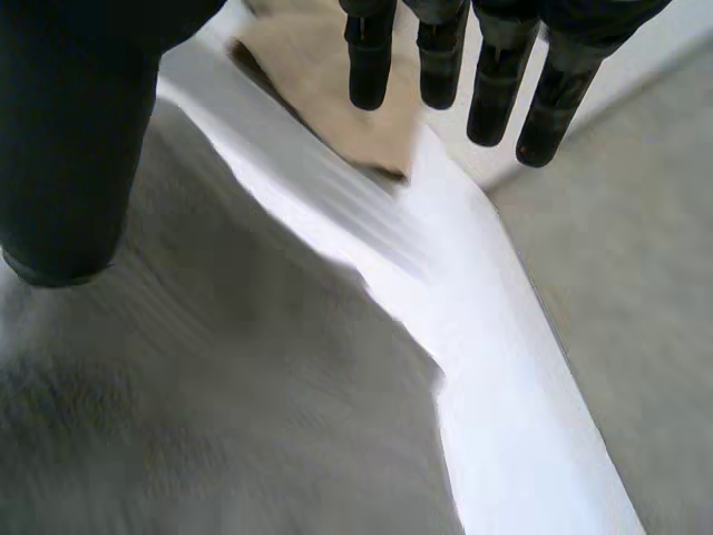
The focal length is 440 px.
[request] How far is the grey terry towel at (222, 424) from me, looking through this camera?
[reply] Approx. 163 mm
